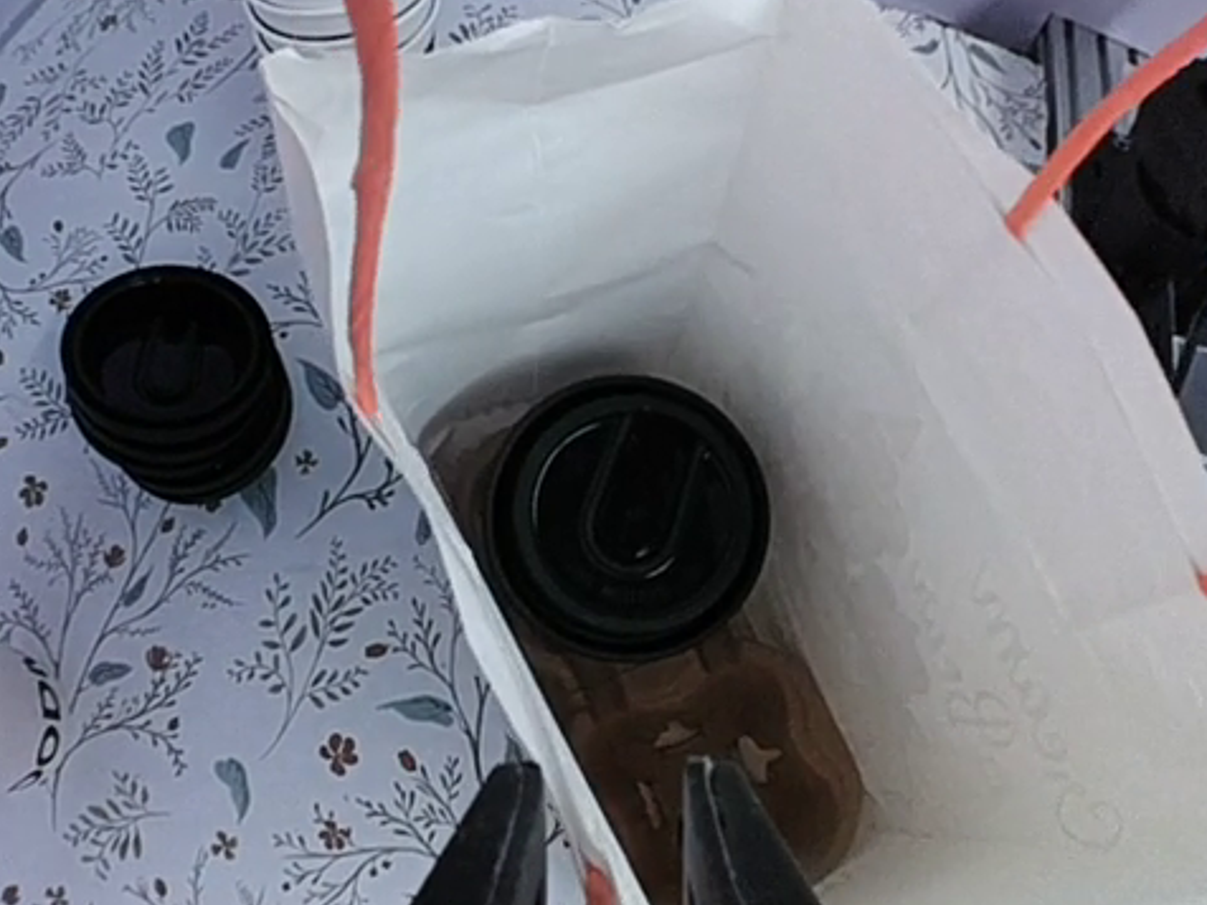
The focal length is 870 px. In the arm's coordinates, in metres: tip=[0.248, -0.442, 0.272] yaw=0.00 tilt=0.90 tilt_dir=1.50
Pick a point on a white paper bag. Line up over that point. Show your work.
White paper bag: pixel (718, 193)
Where the gripper would land: (555, 765)
Offset right in the picture ≈ 0.036 m
Offset up in the picture ≈ 0.149 m
Picture right, in the arm's axes = (cos(yaw), sin(yaw)) = (cos(0.00), sin(0.00)) = (1.000, 0.000)
Picture up, in the arm's axes = (-sin(yaw), cos(yaw)) = (0.000, 1.000)
Move = offset right · picture right + offset up · picture up = 0.036 · (1.000, 0.000) + 0.149 · (0.000, 1.000) = (0.036, 0.149) m
Goal = tip + move = (0.248, -0.442) + (0.036, 0.149) = (0.284, -0.293) m
Distance to move = √(0.036² + 0.149²) = 0.153 m
Lined up before the move (within 0.02 m)? 0.153 ≥ 0.02, so no
